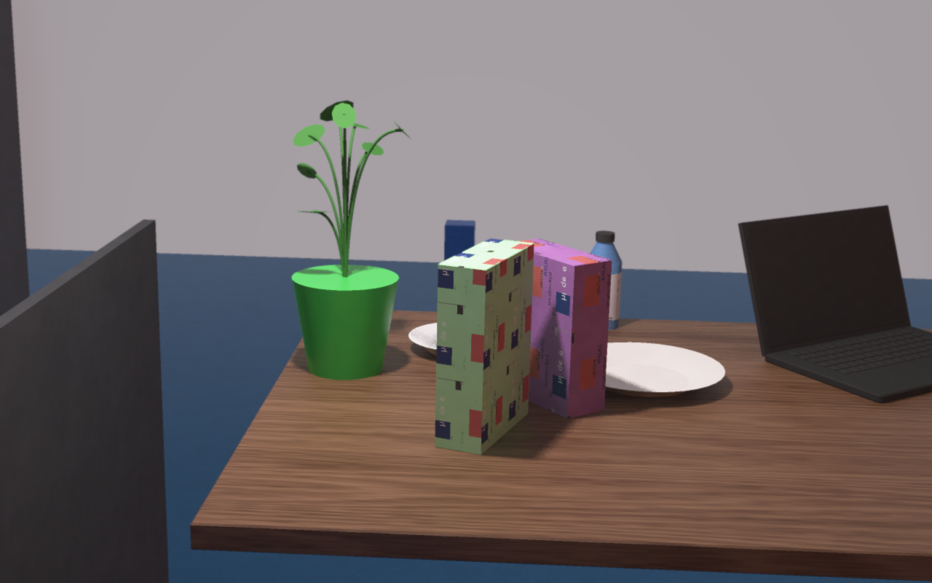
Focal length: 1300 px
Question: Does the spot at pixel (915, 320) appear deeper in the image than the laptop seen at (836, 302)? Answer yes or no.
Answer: yes

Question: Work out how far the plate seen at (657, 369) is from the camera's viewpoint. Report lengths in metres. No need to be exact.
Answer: ~1.8 m

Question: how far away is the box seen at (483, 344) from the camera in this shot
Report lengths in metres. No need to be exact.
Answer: ~1.5 m

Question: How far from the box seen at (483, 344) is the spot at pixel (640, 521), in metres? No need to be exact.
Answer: ~0.3 m

